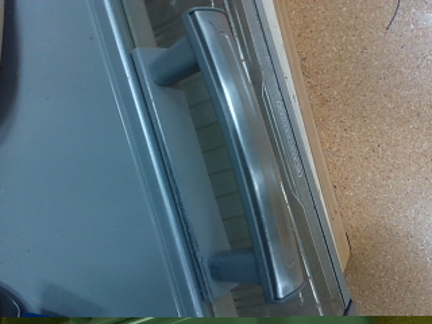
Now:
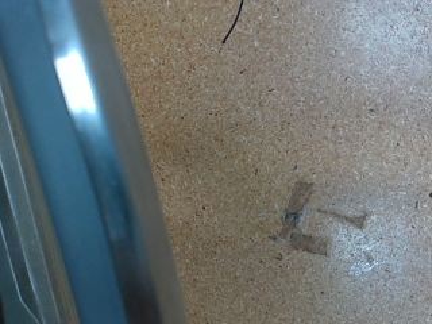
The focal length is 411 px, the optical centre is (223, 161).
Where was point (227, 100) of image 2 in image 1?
[392, 67]
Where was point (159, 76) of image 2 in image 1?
[340, 58]
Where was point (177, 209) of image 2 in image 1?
[357, 149]
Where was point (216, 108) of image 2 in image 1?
[384, 74]
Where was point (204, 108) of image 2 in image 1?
[375, 75]
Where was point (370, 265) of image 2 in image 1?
out of view
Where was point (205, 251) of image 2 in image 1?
[382, 176]
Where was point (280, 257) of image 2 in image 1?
out of view
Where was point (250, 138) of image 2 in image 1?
[411, 91]
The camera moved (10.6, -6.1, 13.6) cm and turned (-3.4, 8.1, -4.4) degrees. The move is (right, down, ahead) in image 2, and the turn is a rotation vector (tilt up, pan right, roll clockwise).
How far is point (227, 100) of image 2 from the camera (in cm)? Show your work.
Same point in image 1: (392, 67)
Lens distortion: small
With the camera's turn undone = (392, 67) rotated by (3.4, -8.1, 4.4) degrees = (337, 57)
Shift in x = 337 − 227 = 110 px
Pixels from centre = 337 − 223 = 114 px
Depth = (focal length × move right − pixels from centre × move ahead) ÷ shift = (411 × 10.6 − 114 × 13.6) ÷ 110 = (4356.6 − 1550.4) ÷ 110 = 2806.2 ÷ 110 = 25.5 cm
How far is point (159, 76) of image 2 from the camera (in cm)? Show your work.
Same point in image 1: (340, 58)
Lens distortion: small
With the camera's turn undone = (340, 58) rotated by (3.4, -8.1, 4.4) degrees = (289, 42)
Shift in x = 289 − 159 = 130 px
Pixels from centre = 289 − 223 = 66 px
Depth = (focal length × move right − pixels from centre × move ahead) ÷ shift = (411 × 10.6 − 66 × 13.6) ÷ 130 = (4356.6 − 897.6) ÷ 130 = 3459 ÷ 130 = 26.6 cm
